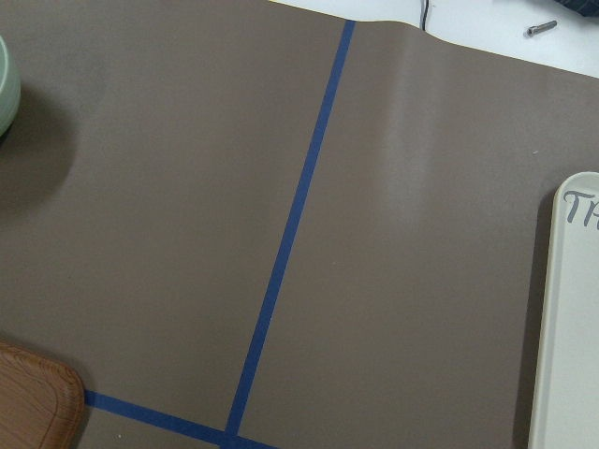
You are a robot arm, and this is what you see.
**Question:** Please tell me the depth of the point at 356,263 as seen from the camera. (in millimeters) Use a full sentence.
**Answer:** The estimated depth of the point at 356,263 from the camera is 363 millimeters.

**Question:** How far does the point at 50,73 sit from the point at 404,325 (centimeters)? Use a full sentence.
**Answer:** Taking depth into account, the point at 404,325 and the point at 50,73 are 39.9 centimeters apart.

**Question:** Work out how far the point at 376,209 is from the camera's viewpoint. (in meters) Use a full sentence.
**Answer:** The depth of the point at 376,209 is 0.377 meters.

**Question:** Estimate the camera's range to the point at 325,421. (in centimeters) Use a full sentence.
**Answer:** In this image, the depth of the point at 325,421 is roughly 32.6 centimeters.

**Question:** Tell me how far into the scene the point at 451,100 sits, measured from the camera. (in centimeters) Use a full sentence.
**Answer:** The point at 451,100 lies at roughly 41.1 centimeters from the camera.

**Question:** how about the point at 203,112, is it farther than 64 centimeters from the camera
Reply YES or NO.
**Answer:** NO.

